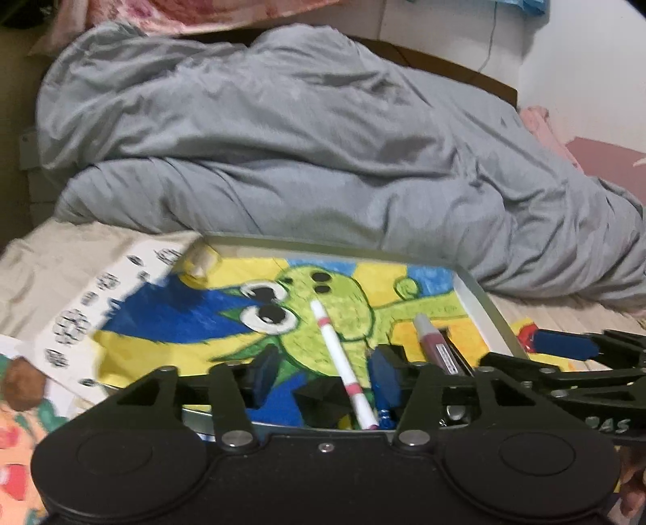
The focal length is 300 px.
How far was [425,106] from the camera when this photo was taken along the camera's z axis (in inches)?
19.47

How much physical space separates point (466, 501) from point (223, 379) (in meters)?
0.077

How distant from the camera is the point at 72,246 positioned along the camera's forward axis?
1.125 feet

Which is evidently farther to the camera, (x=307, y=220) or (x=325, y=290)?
(x=307, y=220)

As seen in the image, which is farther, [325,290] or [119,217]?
[119,217]

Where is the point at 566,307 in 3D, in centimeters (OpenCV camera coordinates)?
(40.4, 5.0, 39.1)

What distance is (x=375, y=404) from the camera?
0.208 metres

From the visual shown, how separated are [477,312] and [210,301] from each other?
303mm

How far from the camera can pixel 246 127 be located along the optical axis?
0.380m

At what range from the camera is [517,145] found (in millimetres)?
446

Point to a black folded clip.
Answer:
[318,397]

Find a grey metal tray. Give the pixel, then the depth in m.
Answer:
[484, 299], 0.325 m

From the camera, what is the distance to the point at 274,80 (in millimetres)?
396

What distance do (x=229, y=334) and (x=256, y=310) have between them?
0.044 meters

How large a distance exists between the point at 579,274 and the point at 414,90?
0.533m

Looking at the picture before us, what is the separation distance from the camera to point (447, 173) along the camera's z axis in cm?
41.5

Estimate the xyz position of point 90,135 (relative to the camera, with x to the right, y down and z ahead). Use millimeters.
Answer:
(-439, -264, 380)

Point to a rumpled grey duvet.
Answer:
(323, 161)

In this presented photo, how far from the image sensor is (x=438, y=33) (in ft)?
2.902

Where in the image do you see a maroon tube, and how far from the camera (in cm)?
(434, 343), 25.4 cm

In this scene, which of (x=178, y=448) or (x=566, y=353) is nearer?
(x=178, y=448)
